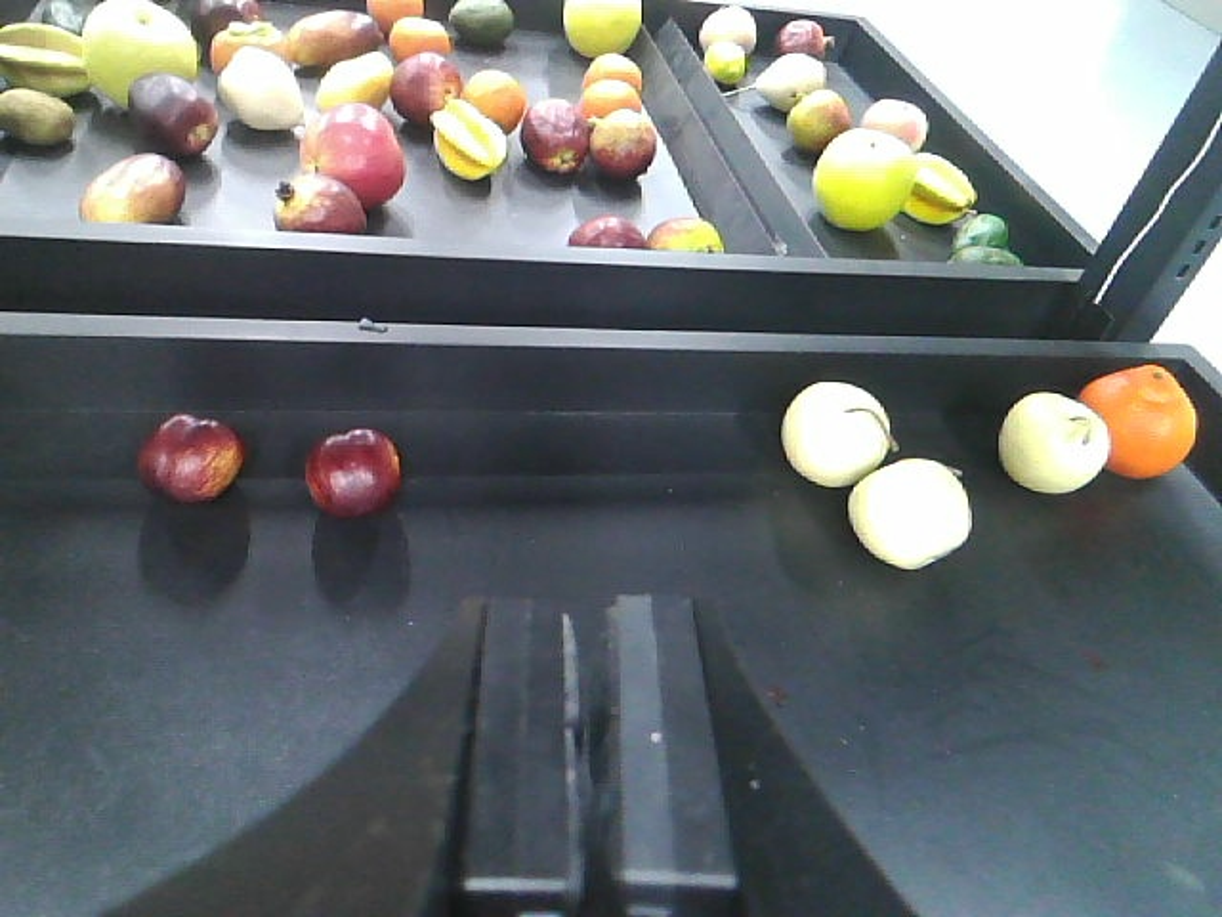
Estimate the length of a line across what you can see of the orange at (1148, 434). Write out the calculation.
Physical size ≈ 9.0 cm
Opposite edges: (1123, 369), (1164, 472)
Size in pixels = √((1164 - 1123)² + (472 - 369)²) = 111 px
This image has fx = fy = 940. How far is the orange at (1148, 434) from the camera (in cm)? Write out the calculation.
Depth = focal length · physical size / size in pixels = 940 · 9.0 / 111 = 76.2 cm
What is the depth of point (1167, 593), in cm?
71.7
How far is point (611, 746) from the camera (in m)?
0.091
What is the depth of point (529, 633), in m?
0.109
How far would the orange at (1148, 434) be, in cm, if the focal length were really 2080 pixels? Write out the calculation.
Depth = focal length · physical size / size in pixels = 2080 · 9.0 / 111 = 168.6 cm
